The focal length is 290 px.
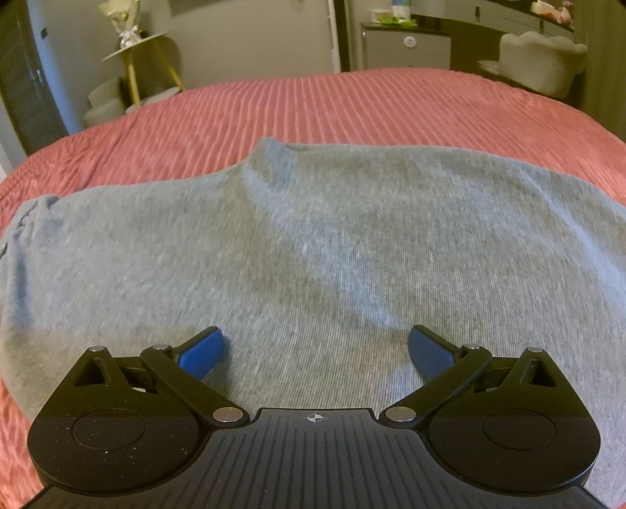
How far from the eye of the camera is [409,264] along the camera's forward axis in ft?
0.488

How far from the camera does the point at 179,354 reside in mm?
93

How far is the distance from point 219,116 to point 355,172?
293 millimetres

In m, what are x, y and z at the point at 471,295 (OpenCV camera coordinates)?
(0.080, 0.019, 0.132)

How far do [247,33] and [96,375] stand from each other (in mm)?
1907

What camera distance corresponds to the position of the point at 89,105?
142.1 centimetres

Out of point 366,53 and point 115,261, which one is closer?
point 115,261

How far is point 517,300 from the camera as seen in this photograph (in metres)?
0.125

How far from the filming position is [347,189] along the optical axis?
7.33 inches

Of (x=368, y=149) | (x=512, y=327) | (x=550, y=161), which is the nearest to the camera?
(x=512, y=327)

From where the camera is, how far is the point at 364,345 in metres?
0.130

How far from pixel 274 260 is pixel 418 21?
1.571 metres

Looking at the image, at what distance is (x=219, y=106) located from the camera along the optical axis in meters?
0.401

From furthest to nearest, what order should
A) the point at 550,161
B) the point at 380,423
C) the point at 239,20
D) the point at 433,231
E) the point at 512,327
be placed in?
the point at 239,20
the point at 550,161
the point at 433,231
the point at 512,327
the point at 380,423

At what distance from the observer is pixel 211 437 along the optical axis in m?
0.052

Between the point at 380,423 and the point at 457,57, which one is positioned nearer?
the point at 380,423

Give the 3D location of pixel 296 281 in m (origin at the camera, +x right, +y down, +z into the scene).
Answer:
(-0.009, 0.012, 0.151)

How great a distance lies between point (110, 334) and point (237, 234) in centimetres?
10.4

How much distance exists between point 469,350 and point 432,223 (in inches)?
3.63

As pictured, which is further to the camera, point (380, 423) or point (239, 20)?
point (239, 20)

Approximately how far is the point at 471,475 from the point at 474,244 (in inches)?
5.35

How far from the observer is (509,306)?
124 mm

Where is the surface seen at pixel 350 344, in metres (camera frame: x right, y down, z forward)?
(0.017, 0.040, 0.131)
